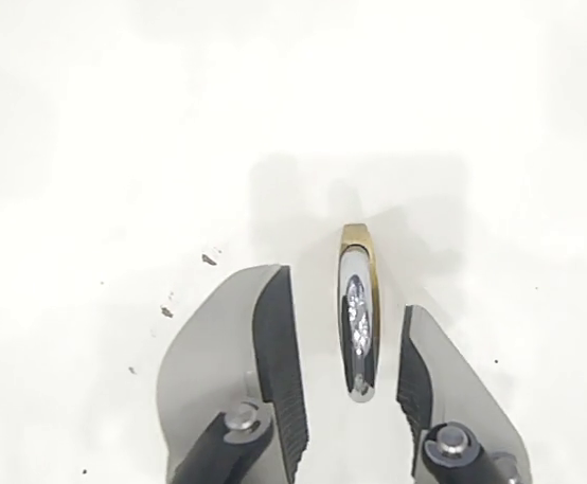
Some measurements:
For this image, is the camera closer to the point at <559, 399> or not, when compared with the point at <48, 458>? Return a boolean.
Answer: true
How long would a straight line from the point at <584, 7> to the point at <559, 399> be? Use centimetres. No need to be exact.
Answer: roughly 13 cm
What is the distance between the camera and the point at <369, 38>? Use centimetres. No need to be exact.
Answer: roughly 17 cm
